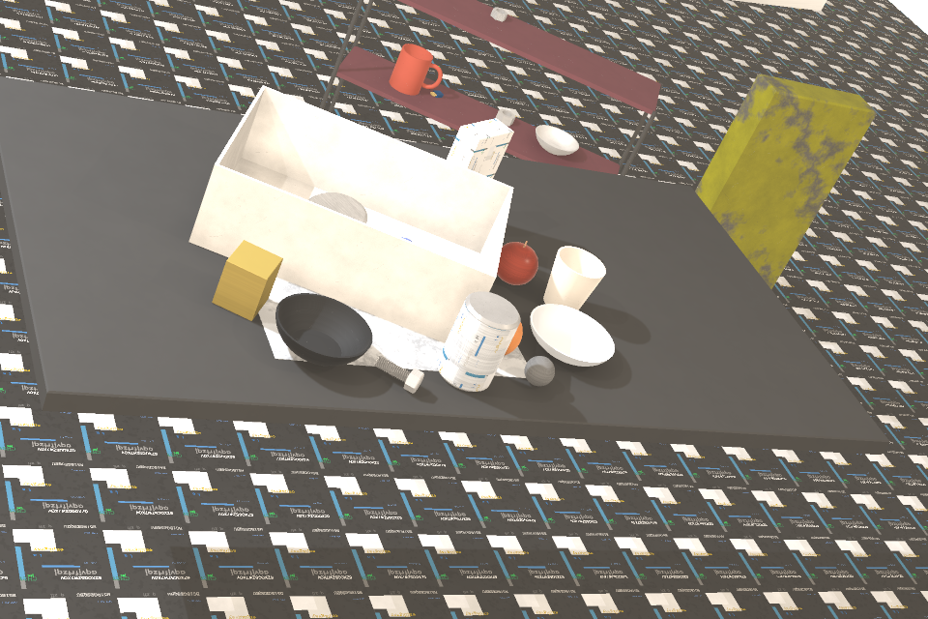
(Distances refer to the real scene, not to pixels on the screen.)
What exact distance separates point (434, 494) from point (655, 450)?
2.181 feet

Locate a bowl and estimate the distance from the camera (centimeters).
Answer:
(322,329), 183.1 centimeters

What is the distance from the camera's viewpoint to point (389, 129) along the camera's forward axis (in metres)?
4.215

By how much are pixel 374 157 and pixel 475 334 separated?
39.6 centimetres

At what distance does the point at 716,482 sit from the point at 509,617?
2.689 feet

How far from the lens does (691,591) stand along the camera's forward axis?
3.035m

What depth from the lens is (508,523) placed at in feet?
9.808

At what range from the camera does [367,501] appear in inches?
113.46

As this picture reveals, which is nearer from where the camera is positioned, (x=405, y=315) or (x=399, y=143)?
(x=405, y=315)

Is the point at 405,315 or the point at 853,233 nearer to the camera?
the point at 405,315

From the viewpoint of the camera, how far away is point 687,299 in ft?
7.464

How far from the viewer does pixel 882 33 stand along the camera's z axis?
695.5cm

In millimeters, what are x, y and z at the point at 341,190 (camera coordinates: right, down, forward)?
(-176, -172, 2113)

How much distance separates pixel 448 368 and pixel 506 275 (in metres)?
0.280

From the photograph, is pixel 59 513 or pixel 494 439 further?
pixel 494 439

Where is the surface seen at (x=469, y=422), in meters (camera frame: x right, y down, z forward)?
(0.007, 0.140, 1.819)

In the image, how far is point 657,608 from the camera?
2.950 metres

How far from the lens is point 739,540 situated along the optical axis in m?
3.242
